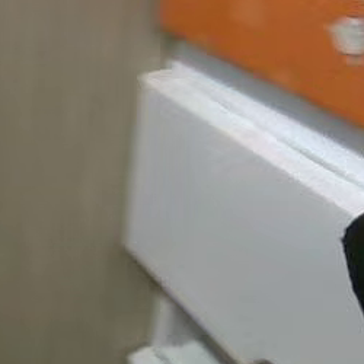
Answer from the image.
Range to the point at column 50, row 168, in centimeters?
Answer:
37.5 cm
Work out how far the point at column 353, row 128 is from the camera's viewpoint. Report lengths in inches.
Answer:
11.5 in
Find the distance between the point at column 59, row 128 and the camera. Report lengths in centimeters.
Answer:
36.4 cm
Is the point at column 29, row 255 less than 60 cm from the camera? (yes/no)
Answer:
yes
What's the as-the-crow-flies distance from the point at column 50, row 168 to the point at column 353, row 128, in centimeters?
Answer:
18.5 cm
